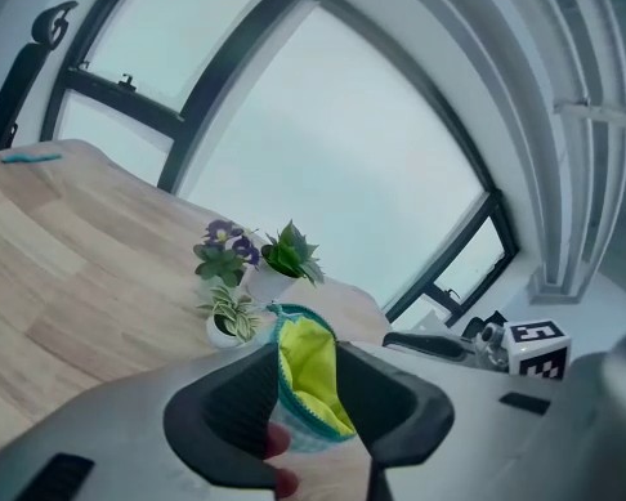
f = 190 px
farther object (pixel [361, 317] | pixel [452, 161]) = pixel [452, 161]
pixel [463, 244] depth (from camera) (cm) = 120.7
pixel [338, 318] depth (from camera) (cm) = 54.4
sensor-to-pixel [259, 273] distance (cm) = 37.3
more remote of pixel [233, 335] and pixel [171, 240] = pixel [171, 240]
